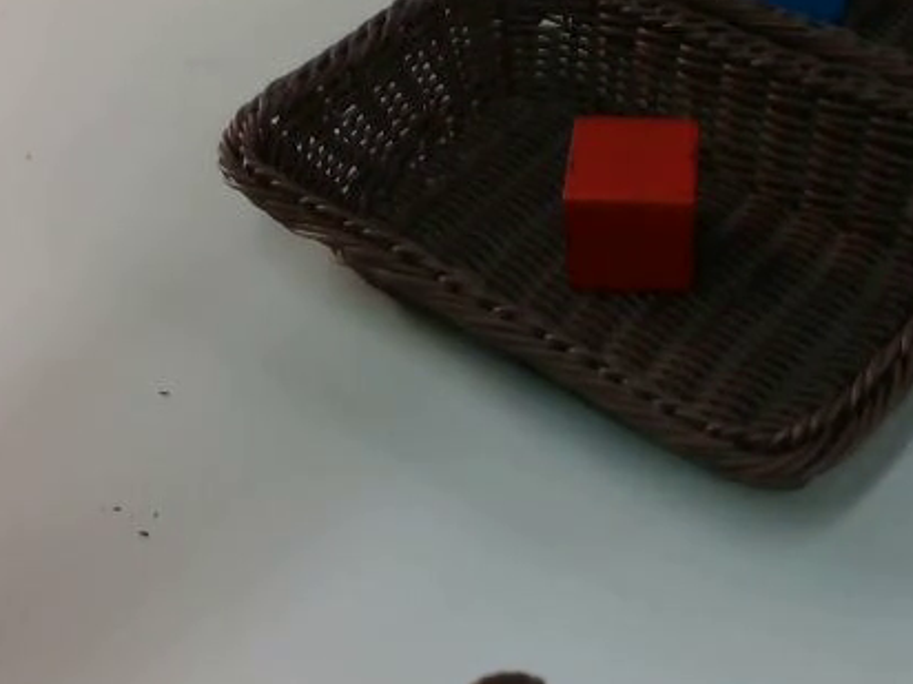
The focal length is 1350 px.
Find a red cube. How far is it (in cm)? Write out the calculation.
Location: (632, 175)
Edges: (630, 118), (630, 288)
Apparent span = 288 - 118 = 170 px
Real span ≈ 6.7 cm
Depth = focal length * real span / apparent span = 1350 * 6.7 / 170 = 53.2 cm
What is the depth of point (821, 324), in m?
0.526
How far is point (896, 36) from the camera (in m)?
0.644
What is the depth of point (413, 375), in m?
0.535
